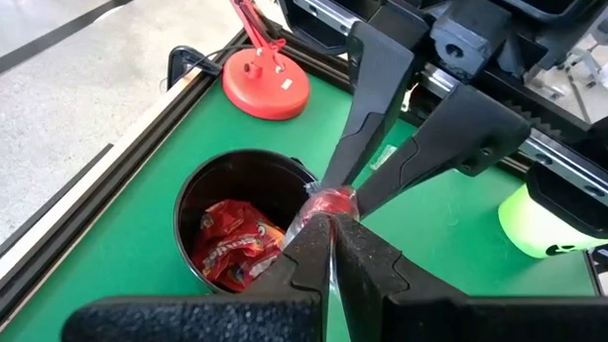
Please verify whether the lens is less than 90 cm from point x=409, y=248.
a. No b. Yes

b.

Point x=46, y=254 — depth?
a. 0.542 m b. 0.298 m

b.

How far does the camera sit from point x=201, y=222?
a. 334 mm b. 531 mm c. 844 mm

a.

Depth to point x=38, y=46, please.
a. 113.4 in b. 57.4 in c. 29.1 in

b.

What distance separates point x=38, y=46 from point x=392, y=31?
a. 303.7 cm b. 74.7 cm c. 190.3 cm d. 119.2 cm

c.

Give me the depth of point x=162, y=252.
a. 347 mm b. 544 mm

a.

